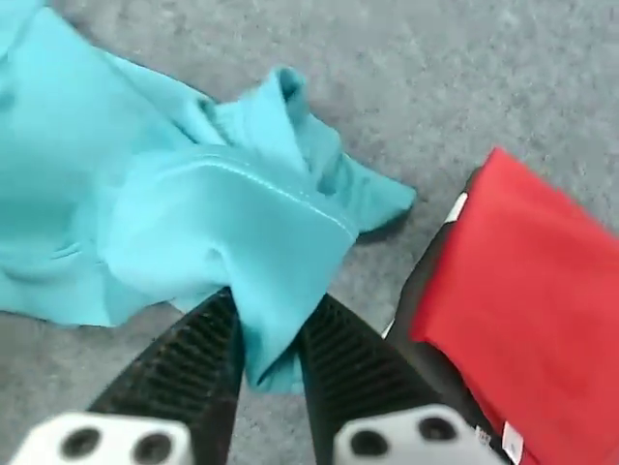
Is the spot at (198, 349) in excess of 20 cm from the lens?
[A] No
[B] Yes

A

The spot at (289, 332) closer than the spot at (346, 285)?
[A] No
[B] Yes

B

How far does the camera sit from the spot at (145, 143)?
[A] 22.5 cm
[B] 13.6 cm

A

